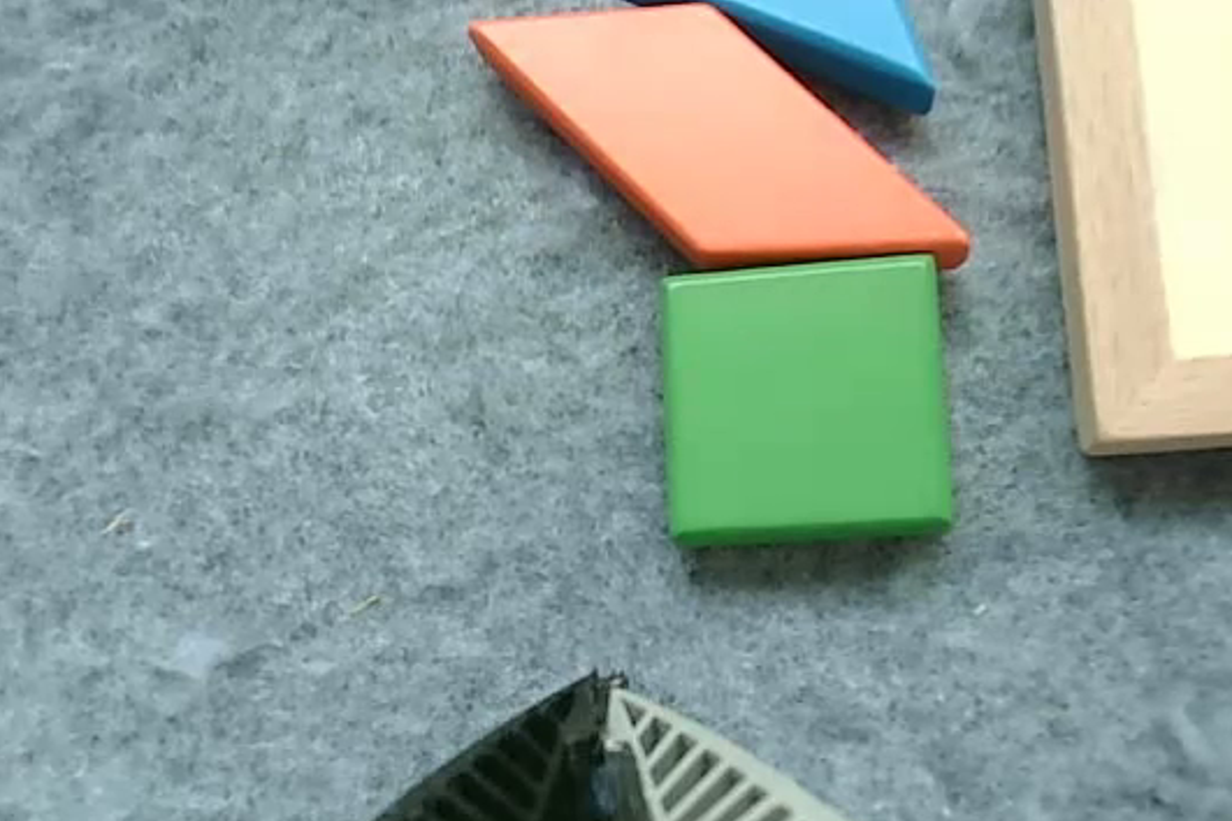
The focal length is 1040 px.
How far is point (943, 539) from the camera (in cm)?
13.5
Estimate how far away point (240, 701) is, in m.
0.147
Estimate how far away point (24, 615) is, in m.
0.154
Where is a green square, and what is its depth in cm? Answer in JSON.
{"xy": [808, 397], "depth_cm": 13.0}
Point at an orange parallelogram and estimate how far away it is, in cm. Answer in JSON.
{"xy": [711, 133], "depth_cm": 13.7}
